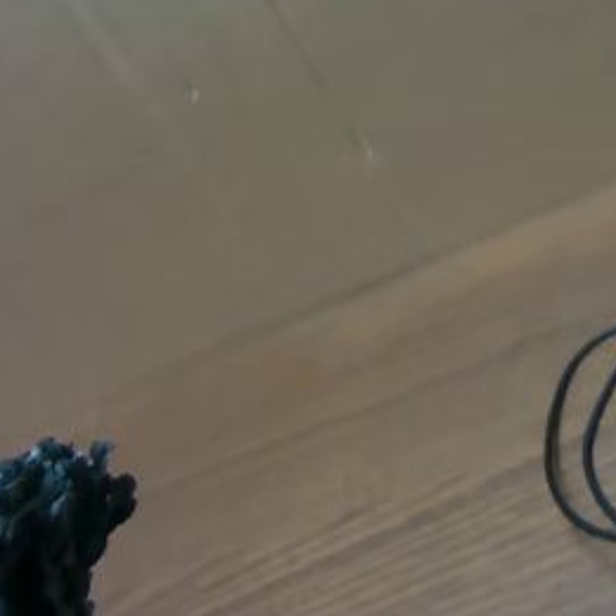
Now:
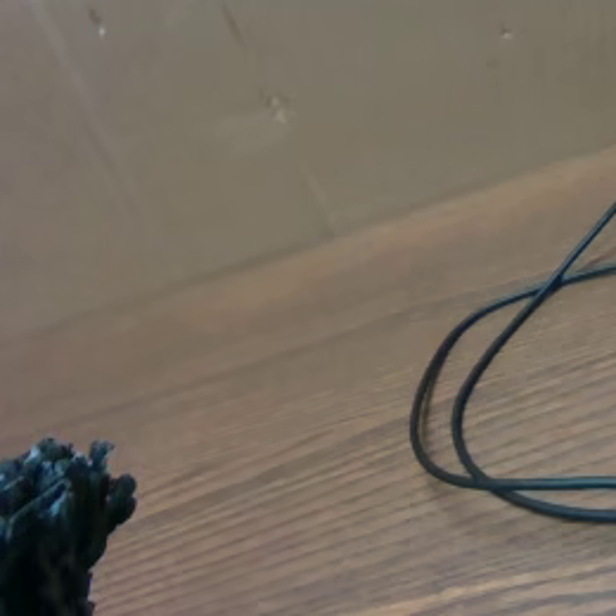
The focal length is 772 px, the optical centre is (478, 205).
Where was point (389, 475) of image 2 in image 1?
[532, 518]
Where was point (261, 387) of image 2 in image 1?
[395, 426]
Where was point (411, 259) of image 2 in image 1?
[515, 283]
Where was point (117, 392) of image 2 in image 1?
[260, 432]
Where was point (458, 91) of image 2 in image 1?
[541, 111]
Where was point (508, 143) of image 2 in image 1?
[594, 155]
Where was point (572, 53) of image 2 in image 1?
out of view
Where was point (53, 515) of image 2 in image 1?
on the gripper
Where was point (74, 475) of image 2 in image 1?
on the gripper
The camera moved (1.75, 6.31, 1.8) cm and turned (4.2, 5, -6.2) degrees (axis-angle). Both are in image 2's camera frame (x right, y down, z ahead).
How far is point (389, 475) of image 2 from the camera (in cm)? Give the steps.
Match in image 1: (532, 518)
Lens distortion: small
With the camera's turn undone = (532, 518) rotated by (-4.2, -5, 6.2) degrees = (427, 586)
Shift in y = 586 − 475 = 111 px
Pixels from centre = 586 − 205 = 381 px
Depth = (focal length × move down − pixels from centre × move ahead) / shift = (772 × 6.31 − 381 × 1.8) / 111 = (4871.32 − 685.8) / 111 = 4185.52 / 111 = 37.7 cm
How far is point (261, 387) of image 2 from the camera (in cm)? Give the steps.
Match in image 1: (395, 426)
Lens distortion: small
With the camera's turn undone = (395, 426) rotated by (-4.2, -5, 6.2) degrees = (296, 478)
Shift in y = 478 − 387 = 91 px
Pixels from centre = 478 − 205 = 273 px
Depth = (focal length × move down − pixels from centre × move ahead) / shift = (772 × 6.31 − 273 × 1.8) / 91 = (4871.32 − 491.4) / 91 = 4379.92 / 91 = 48.1 cm
